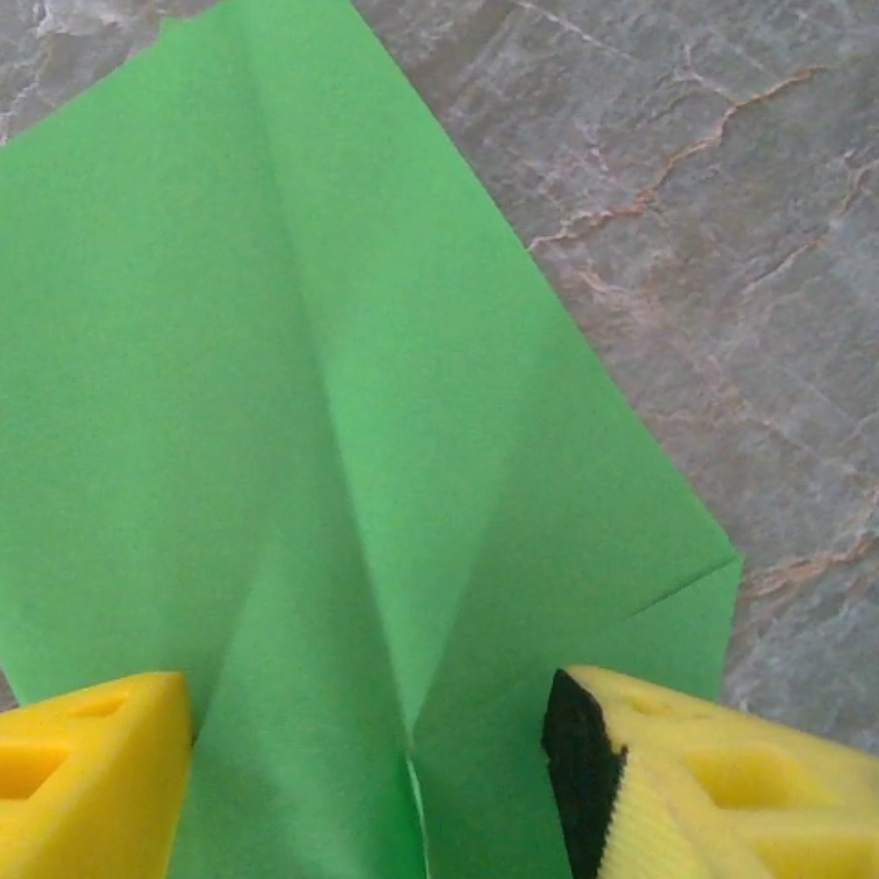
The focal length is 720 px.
wrist frame vert delta from the gripper axis to the green sheet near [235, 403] = Up by 33mm.
gripper advance to level with the green sheet = 24mm.
the green sheet left or right of hand = Left.
